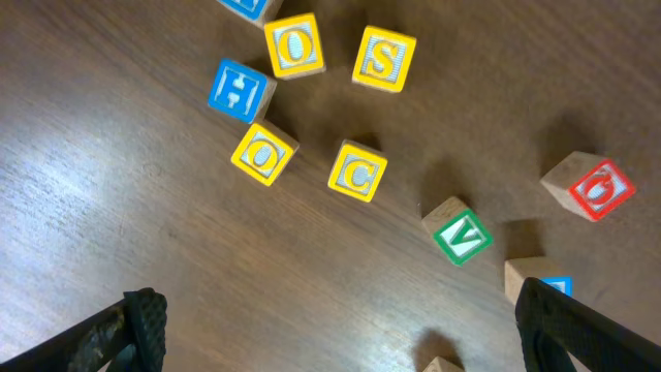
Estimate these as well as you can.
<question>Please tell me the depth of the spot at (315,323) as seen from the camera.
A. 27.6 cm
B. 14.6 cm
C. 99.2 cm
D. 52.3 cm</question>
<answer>A</answer>
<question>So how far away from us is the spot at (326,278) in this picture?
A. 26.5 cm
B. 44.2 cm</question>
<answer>A</answer>
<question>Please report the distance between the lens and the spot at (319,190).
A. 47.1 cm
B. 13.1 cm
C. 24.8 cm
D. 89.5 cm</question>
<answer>C</answer>
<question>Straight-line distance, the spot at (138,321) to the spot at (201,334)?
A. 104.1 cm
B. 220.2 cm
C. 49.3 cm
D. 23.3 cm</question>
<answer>D</answer>
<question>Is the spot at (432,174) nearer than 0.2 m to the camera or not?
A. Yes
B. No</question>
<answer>B</answer>
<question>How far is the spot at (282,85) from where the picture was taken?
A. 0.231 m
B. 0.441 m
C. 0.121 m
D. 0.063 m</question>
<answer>A</answer>
